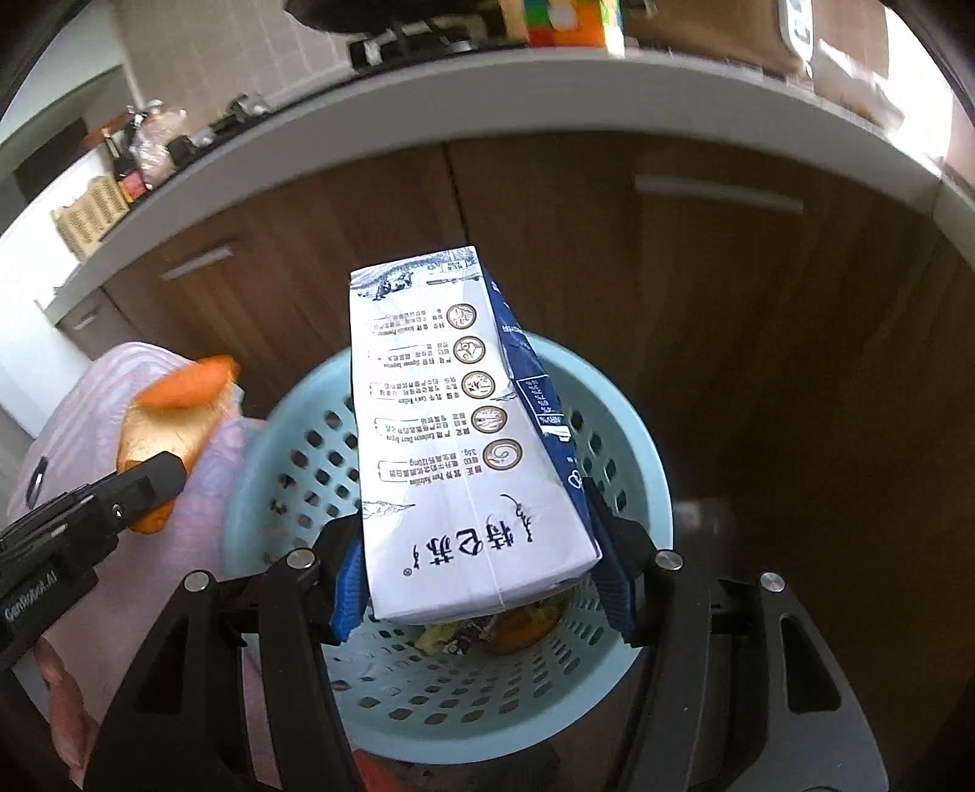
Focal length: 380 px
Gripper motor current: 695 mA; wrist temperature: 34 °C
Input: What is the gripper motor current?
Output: The gripper motor current is 695 mA.
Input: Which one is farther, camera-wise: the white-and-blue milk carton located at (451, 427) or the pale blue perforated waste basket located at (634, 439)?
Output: the pale blue perforated waste basket
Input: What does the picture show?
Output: A gripper is holding a printed carton over a light blue basket in a kitchen.
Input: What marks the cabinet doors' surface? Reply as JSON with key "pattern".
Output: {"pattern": "wood grain"}
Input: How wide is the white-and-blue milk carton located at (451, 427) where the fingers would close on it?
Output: around 0.06 metres
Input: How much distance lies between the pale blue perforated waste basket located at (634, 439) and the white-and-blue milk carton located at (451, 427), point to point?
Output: around 0.12 metres
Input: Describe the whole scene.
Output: A black gripper holds a white and blue carton above a light blue basket with holes, which has some items at the bottom. Behind it are dark brown wooden cabinets under a pale countertop with various items on it. At the left, there is pale pink fabric and part of another black device.
